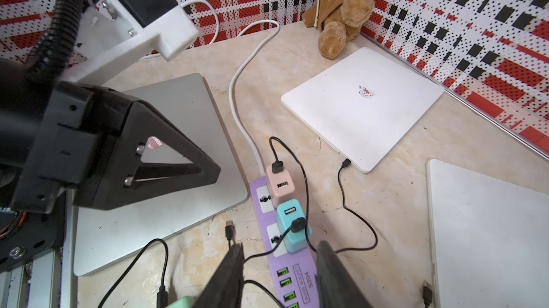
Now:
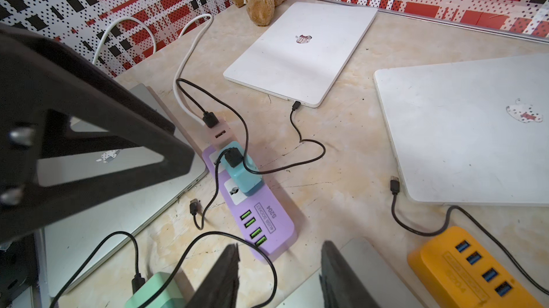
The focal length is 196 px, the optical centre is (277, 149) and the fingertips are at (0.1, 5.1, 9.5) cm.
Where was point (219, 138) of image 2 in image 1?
[280, 189]
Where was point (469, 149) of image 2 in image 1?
[511, 289]
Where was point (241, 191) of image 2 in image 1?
[285, 247]
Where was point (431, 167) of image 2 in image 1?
[470, 293]
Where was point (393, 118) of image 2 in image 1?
[440, 220]
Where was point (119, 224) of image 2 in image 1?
[153, 222]
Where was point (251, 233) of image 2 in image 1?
[285, 294]
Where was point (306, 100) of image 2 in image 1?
[358, 163]
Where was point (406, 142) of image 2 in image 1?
[447, 253]
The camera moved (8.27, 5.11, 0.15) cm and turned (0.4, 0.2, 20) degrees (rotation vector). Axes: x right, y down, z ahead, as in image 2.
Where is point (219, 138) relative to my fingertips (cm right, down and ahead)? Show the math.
Match in image 1: (280, 189)
Lens distortion: small
With the camera's turn undone = (280, 189) rotated by (-0.4, -0.2, -20) degrees = (293, 187)
Disparity in x = 293 - 219 = 74 px
Pixels from centre = 293 - 277 = 16 px
Depth = (focal length * move right - pixels from centre * move ahead) / disparity = (196 * 8.27 - 16 * 0.15) / 74 = (1620.92 - 2.4) / 74 = 1618.52 / 74 = 21.9 cm
Right of the camera = (x - centre x) * depth / focal length = (219 - 277) * 21.9 / 196 = -6.5 cm
Down from the camera = (y - centre y) * depth / focal length = (138 - 149) * 21.9 / 196 = -1.2 cm
Offset = (right, down, depth) - fingertips = (-6.5, -1.2, 21.9) - (0.1, 5.1, 9.5) = (-6.6, -6.3, 12.4) cm
If I closed now, would that point be between the fingertips? no
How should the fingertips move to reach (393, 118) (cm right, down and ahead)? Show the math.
Match in image 1: (440, 220)
Lens distortion: small
With the camera's turn undone = (440, 220) rotated by (-0.4, -0.2, -20) degrees = (454, 161)
Disparity in x = 454 - 393 = 61 px
Pixels from centre = 454 - 277 = 177 px
Depth = (focal length * move right - pixels from centre * move ahead) / disparity = (196 * 8.27 - 177 * 0.15) / 61 = (1620.92 - 26.55) / 61 = 1594.37 / 61 = 26.1 cm
Right of the camera ≈ 15.5 cm
Down from the camera ≈ -3.9 cm
Offset = (right, down, depth) - fingertips = (15.5, -3.9, 26.1) - (0.1, 5.1, 9.5) = (15.4, -9.0, 16.6) cm
If I closed now, would that point be between the fingertips? no
